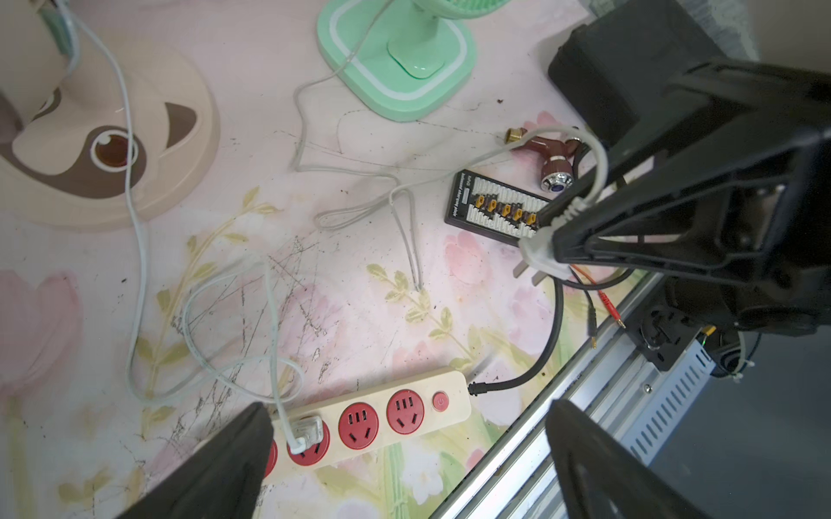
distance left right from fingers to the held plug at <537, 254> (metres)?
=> 0.063m to the right.
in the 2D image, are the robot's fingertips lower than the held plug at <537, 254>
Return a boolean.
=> True.
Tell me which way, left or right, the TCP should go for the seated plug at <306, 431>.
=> For the seated plug at <306, 431>, it's left.
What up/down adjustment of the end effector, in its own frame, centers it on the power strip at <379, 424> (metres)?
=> It's 0.171m down.
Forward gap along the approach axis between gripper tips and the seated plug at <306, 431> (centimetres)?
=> Still 9.3cm.
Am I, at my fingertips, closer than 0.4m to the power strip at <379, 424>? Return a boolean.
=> True
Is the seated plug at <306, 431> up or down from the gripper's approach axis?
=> Move the gripper down.
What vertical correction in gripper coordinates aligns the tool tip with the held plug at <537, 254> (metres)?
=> Shift 0.022m up.
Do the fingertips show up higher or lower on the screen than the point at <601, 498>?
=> The fingertips are higher in the picture.
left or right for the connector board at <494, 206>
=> Easy: right.
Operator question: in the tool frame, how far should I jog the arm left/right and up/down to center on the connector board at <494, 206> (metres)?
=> Go 0.105m to the right and 0.027m down.
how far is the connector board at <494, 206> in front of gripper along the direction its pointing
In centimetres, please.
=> About 28.5cm along the axis.
